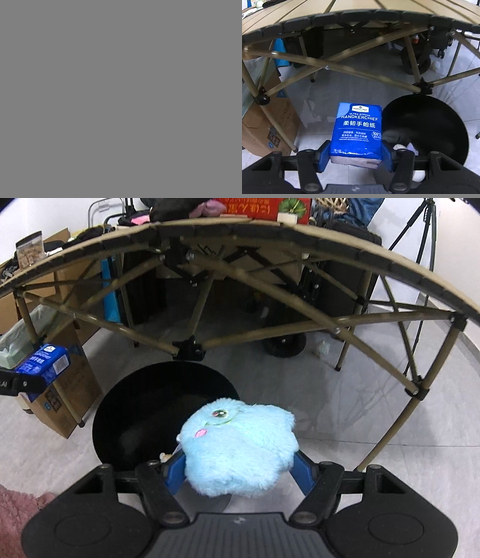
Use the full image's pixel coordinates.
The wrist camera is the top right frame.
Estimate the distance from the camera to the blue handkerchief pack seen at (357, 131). around 5.8 inches
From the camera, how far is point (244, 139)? around 14.1 inches
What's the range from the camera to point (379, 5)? around 5.7 inches
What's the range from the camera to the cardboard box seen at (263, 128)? around 14.3 inches
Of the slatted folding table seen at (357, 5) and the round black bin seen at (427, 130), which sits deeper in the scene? the round black bin
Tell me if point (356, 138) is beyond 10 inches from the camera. no
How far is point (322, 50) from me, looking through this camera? around 31.1 inches
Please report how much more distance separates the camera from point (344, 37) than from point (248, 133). around 35.1 inches
